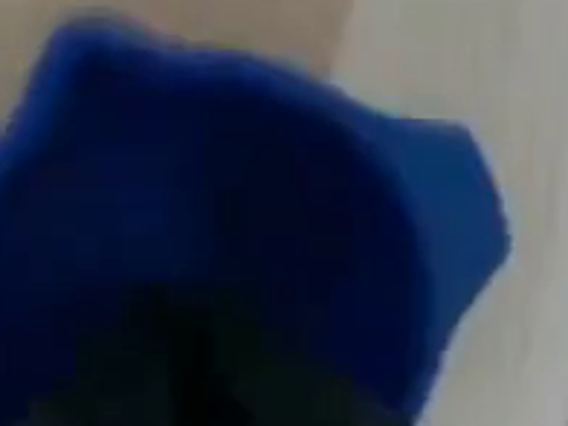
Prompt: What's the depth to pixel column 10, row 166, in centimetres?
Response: I'd say 10.3 cm.

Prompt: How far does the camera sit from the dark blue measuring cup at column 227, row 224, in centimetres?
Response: Around 11.0 cm.

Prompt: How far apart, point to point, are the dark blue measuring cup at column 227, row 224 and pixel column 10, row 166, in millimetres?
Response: Around 26 mm.

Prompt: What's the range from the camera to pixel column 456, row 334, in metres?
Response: The depth is 0.126 m.

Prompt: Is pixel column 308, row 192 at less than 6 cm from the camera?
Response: no

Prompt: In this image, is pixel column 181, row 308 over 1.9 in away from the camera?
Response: yes

